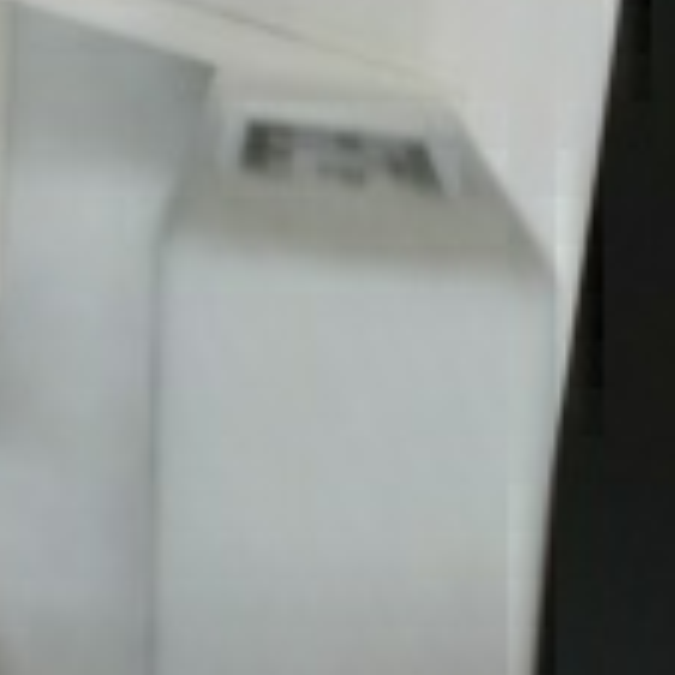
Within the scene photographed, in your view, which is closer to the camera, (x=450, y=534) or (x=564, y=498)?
(x=450, y=534)

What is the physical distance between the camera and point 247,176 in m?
0.09

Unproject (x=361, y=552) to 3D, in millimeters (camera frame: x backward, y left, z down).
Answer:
(-74, -2, 10)

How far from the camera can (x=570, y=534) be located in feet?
0.58

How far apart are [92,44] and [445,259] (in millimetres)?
100

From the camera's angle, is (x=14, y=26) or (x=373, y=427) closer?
(x=373, y=427)

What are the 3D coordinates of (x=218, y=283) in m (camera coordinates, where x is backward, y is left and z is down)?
(-0.070, 0.009, -0.002)

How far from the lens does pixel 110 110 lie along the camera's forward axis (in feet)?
0.52

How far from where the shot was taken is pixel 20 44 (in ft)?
0.51

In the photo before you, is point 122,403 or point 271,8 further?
point 122,403

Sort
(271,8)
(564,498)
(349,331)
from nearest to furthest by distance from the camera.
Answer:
(349,331) → (271,8) → (564,498)

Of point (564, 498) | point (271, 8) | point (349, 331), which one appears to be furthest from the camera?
point (564, 498)

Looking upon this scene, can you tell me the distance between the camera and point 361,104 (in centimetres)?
11.8

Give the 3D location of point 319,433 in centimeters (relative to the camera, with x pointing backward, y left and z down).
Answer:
(-7.2, 0.1, 0.4)

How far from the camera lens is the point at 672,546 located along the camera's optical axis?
179 mm

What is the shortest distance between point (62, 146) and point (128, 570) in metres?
0.04

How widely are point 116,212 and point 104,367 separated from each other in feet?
0.05

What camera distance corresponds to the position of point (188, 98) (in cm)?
15.9

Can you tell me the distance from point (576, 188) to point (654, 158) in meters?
0.04

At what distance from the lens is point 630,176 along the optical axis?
0.17 m

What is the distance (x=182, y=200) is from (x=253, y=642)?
0.82 inches

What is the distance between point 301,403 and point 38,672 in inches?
4.69

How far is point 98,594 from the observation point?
172mm
